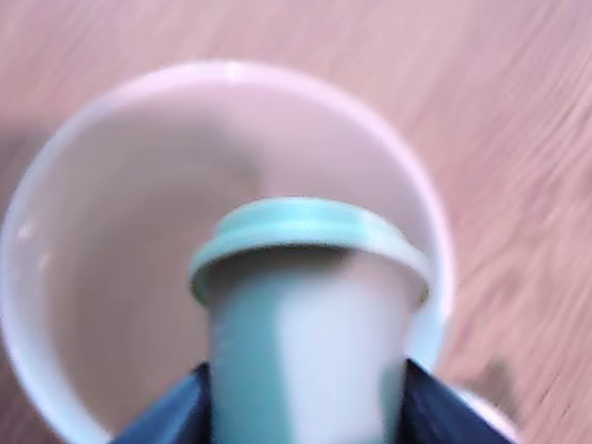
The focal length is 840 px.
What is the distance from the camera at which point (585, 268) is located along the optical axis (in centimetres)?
24.8

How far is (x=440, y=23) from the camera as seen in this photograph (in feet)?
0.872

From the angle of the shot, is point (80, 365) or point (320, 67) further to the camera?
point (320, 67)

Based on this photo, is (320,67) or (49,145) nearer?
(49,145)

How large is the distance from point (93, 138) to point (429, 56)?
0.135 m

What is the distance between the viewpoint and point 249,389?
10.6 cm

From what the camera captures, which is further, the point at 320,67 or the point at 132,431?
the point at 320,67

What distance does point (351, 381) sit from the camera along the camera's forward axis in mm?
106

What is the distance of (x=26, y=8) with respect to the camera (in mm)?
248

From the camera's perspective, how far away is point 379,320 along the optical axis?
0.110 metres

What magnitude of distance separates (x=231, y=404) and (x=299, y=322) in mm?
14

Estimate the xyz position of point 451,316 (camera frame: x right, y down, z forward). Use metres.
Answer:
(0.043, 0.026, 0.238)

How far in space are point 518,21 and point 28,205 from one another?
0.588 feet

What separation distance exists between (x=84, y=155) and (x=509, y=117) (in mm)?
146

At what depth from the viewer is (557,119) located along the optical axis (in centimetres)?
26.1

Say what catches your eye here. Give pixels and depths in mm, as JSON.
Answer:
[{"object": "teal cup", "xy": [307, 372], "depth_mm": 105}, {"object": "round glossy mug", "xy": [39, 307], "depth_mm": 152}]

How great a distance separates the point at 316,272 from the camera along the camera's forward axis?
10.8 cm

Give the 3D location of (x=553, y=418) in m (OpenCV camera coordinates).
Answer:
(0.069, 0.053, 0.233)
